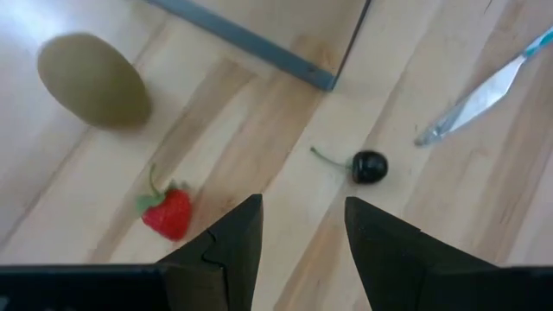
Question: If the small dark cherry at x=368, y=166 were exchanged with the olive-green kiwi at x=93, y=79, would the small dark cherry at x=368, y=166 have to travel rightward in the camera's view?
Answer: no

Question: Quick one: tapping the small dark cherry at x=368, y=166 to move it farther from the red strawberry at x=168, y=212. left or right side, as seen in the image?
Answer: left

Question: Is the olive-green kiwi at x=93, y=79 in the direction the gripper goes when it moves right in the camera image?
Answer: no

